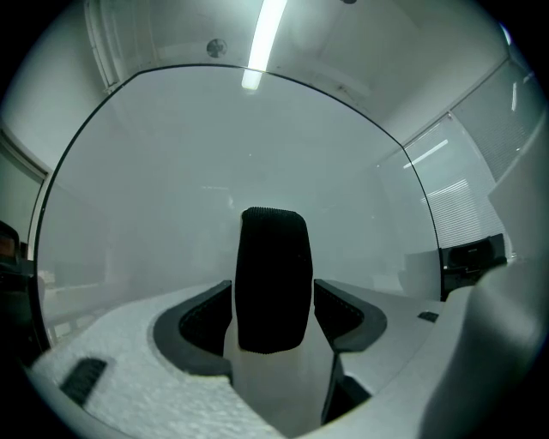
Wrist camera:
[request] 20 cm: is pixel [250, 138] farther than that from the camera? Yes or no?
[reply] No.
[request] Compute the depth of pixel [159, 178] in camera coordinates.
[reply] 10.0 cm.
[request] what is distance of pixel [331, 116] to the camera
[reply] 23.9 cm.
